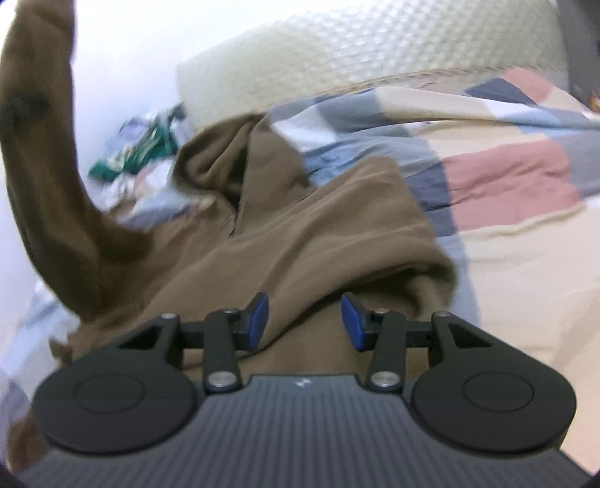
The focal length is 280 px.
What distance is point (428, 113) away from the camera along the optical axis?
20.85 inches

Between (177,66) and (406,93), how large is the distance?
108.1cm

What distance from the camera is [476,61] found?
73.0 cm

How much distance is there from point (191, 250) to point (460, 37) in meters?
1.097

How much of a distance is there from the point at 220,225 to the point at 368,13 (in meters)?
0.926

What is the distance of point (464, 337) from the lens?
0.074 meters

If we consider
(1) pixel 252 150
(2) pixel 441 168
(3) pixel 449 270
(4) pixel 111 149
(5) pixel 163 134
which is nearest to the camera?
(3) pixel 449 270

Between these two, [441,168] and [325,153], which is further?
[325,153]

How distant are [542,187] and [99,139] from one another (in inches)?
68.59

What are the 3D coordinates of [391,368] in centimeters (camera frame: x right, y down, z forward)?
(2.1, 3.2, 6.0)

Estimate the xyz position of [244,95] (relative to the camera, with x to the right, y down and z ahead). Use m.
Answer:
(-0.260, -0.589, 1.049)

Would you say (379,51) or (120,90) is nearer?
(379,51)

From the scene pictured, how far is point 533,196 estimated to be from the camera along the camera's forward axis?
0.299 metres

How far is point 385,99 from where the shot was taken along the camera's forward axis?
569 mm

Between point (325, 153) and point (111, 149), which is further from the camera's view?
point (111, 149)

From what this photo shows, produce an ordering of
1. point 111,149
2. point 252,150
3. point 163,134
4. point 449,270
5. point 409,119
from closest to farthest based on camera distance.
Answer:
point 449,270 < point 252,150 < point 409,119 < point 111,149 < point 163,134

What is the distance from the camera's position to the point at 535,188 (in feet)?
0.997

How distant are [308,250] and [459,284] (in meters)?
0.160

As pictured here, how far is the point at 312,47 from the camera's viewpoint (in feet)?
2.905

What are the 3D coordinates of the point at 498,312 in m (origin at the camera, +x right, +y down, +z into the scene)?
(0.175, 0.069, 0.205)

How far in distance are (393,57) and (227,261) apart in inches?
37.42

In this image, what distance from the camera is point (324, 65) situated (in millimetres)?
914

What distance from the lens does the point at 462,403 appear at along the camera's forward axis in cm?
4.4
